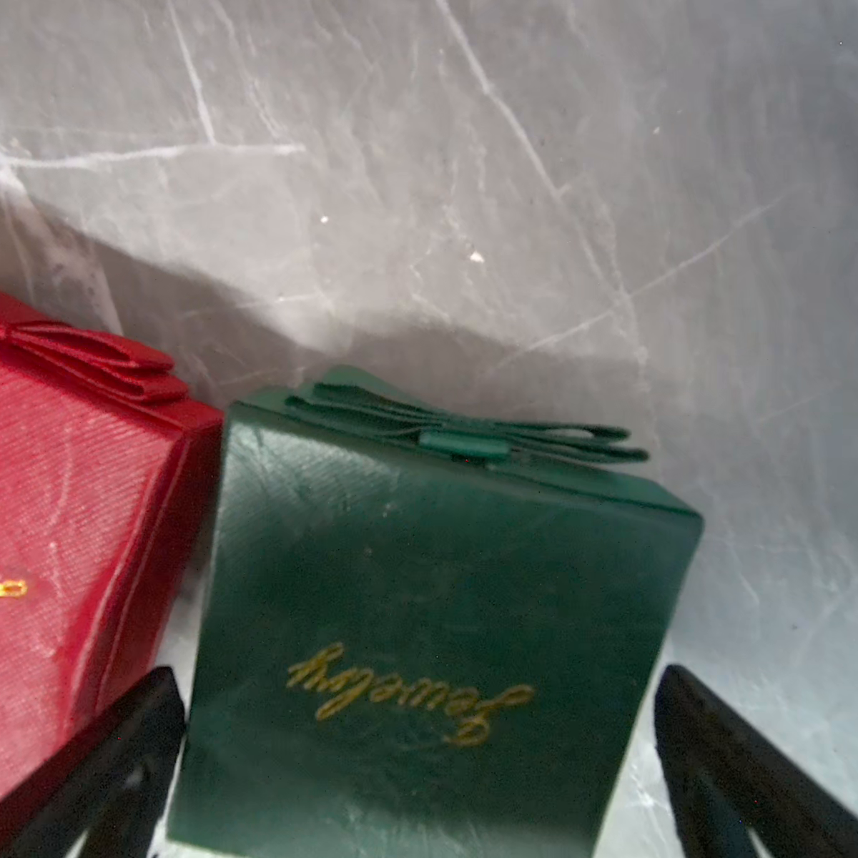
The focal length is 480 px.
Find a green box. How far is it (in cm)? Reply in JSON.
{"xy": [413, 595], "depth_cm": 8.3}
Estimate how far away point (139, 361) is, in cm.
8.9
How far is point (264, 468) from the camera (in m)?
0.081
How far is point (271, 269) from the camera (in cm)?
11.4
